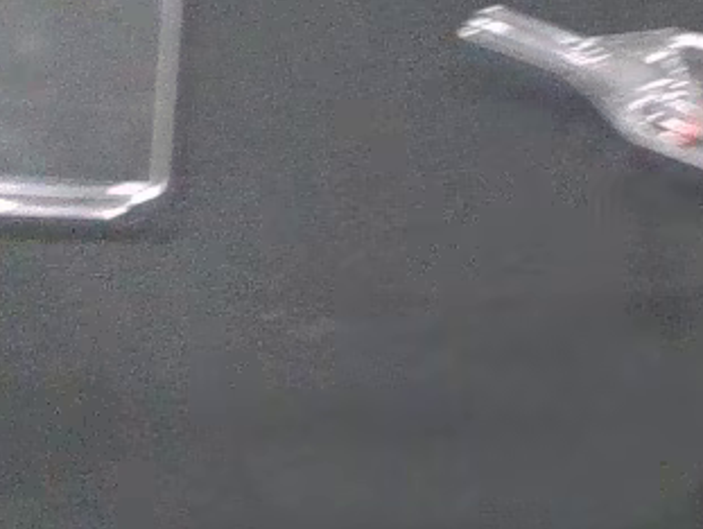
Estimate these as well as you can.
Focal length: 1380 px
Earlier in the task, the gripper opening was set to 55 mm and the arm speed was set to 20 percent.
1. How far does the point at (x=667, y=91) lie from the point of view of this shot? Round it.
About 43 centimeters.
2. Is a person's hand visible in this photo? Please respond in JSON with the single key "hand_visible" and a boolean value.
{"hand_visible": false}
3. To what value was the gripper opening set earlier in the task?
The gripper opening was set to 55 mm.
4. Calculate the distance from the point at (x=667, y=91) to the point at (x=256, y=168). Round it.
My estimate is 13 centimeters.
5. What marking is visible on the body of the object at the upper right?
Bright, whitish streaks
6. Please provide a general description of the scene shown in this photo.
The photo shows a mostly empty, dark grey surface. The corner of a clear object with pale, shiny edges is visible at the upper left, and a shiny, translucent object with a narrow end enters from the upper right. The image is somewhat blurry and grainy.
